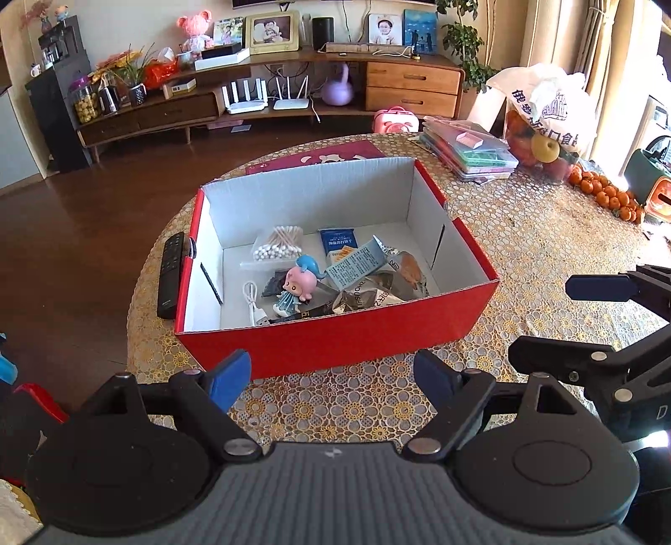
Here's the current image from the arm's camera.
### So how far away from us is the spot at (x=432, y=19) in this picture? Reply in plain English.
About 131.4 centimetres.

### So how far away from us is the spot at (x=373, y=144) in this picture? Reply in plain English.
About 58.0 centimetres.

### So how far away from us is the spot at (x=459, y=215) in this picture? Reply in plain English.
About 47.1 centimetres.

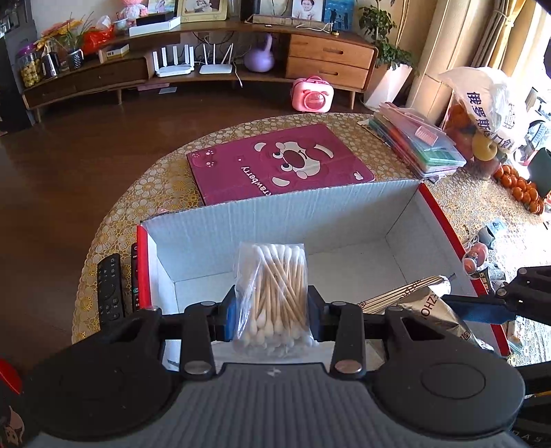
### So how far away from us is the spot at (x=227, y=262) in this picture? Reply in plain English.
About 26.2 centimetres.

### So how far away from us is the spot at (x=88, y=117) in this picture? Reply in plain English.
About 136.0 centimetres.

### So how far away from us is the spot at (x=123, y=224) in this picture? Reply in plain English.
About 30.4 centimetres.

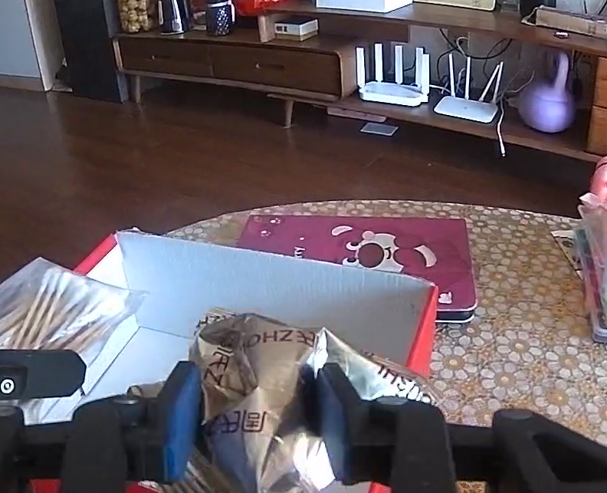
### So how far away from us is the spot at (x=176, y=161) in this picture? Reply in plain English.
About 206.7 centimetres.

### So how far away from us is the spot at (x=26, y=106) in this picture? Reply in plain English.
About 281.4 centimetres.

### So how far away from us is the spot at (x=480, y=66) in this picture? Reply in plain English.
About 183.6 centimetres.

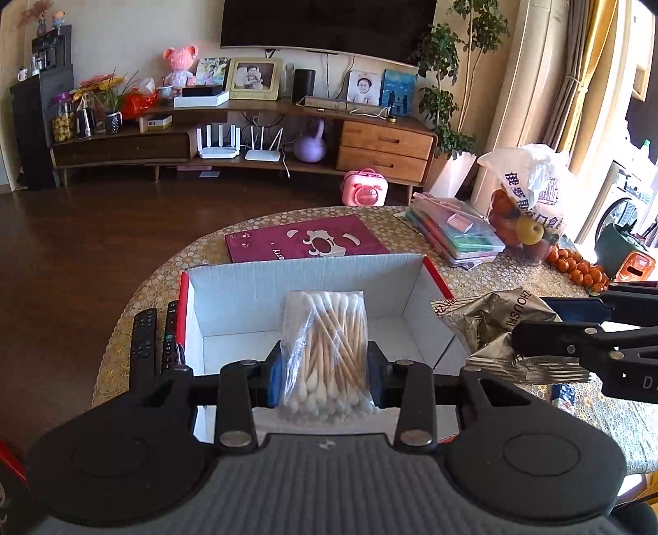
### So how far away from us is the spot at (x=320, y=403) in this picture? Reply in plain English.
About 11.2 centimetres.

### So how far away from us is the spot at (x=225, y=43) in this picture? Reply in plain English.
About 163.7 centimetres.

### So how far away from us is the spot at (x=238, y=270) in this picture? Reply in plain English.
About 31.0 centimetres.

